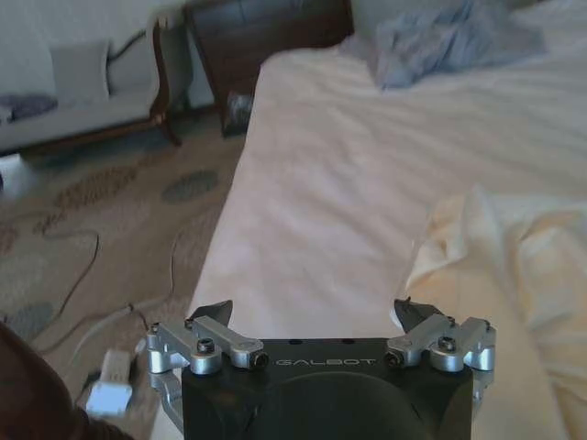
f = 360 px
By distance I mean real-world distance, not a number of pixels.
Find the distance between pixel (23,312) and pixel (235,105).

190.9cm

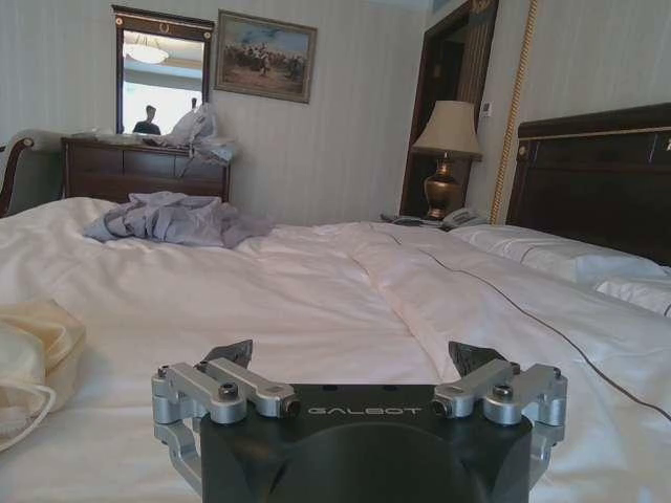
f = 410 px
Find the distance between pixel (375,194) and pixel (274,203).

92.9cm

